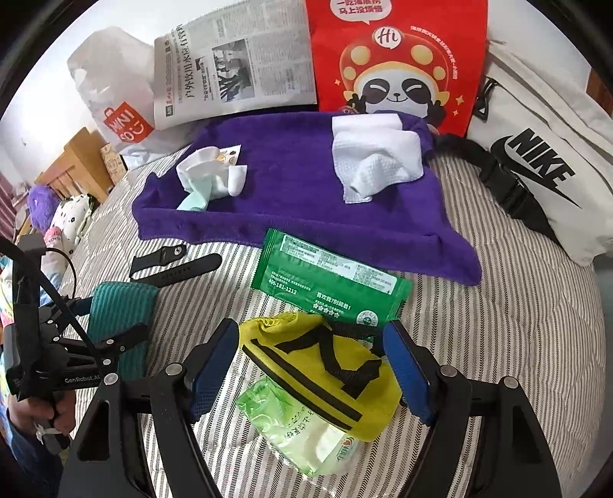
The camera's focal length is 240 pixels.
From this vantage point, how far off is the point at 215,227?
The depth of the point at 215,227 is 215 mm.
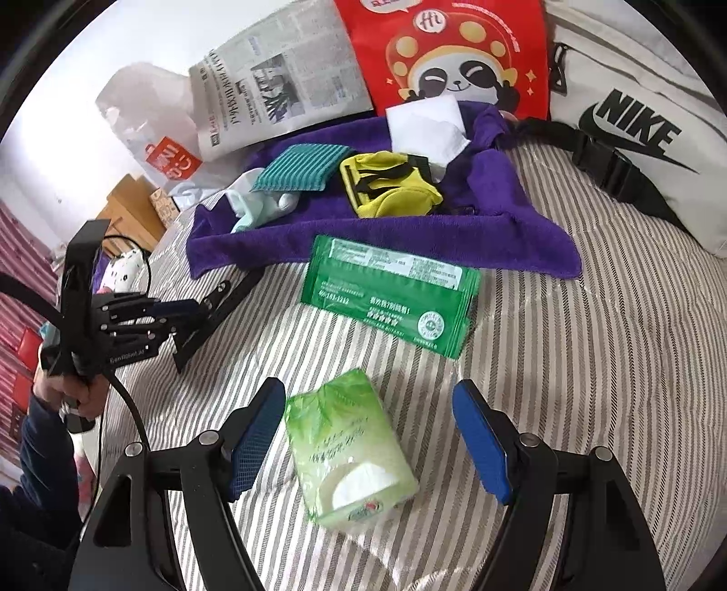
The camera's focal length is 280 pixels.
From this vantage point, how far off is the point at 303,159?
The depth of the point at 303,159 is 285 mm.
